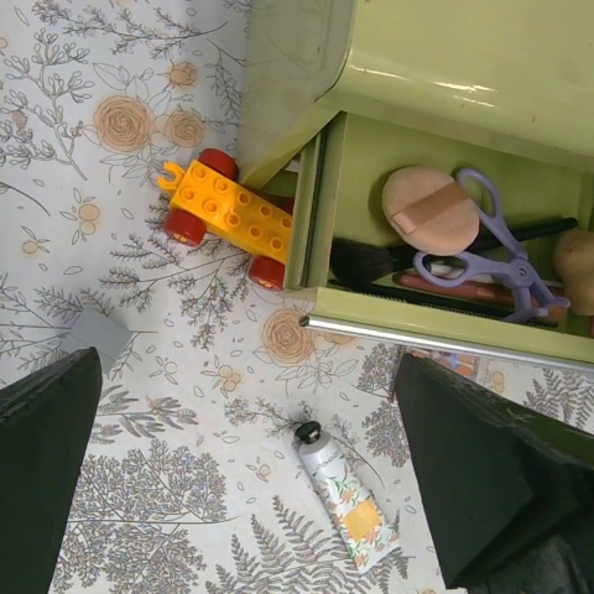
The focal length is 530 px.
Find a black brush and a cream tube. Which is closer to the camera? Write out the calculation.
Black brush: pixel (364, 262), depth ≈ 29.6 cm
Cream tube: pixel (368, 535), depth ≈ 36.9 cm
Comparison: 29.6 < 36.9
Answer: black brush
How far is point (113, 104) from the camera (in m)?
0.35
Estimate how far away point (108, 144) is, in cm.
35.0
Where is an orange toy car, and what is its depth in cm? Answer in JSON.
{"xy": [215, 204], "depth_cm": 33.6}
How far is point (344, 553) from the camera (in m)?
0.37
